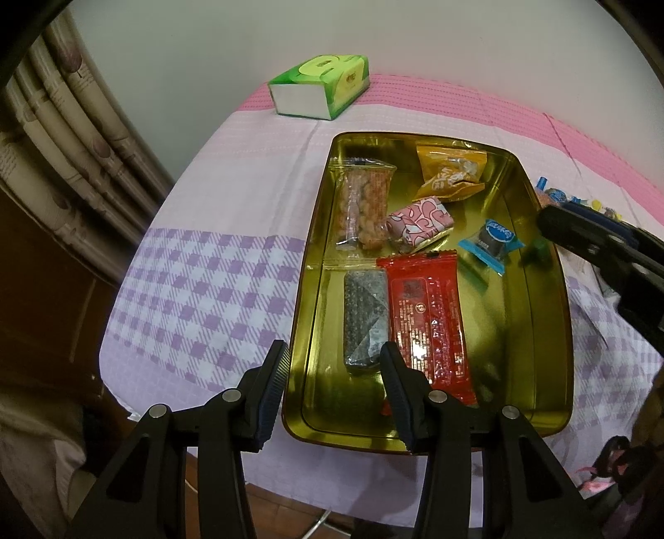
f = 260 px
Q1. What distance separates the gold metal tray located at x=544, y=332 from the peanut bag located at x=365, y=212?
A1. about 17.3 cm

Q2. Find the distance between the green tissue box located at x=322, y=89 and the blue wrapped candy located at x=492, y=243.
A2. about 26.8 cm

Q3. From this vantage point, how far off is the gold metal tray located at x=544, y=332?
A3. about 14.0 cm

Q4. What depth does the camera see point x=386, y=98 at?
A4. about 31.7 cm

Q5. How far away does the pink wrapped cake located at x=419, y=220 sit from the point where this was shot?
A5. about 18.4 cm

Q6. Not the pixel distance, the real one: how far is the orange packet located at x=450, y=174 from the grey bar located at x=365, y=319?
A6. about 14.9 cm

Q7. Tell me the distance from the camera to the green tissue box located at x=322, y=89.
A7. about 25.7 cm

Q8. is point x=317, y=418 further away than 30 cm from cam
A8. no

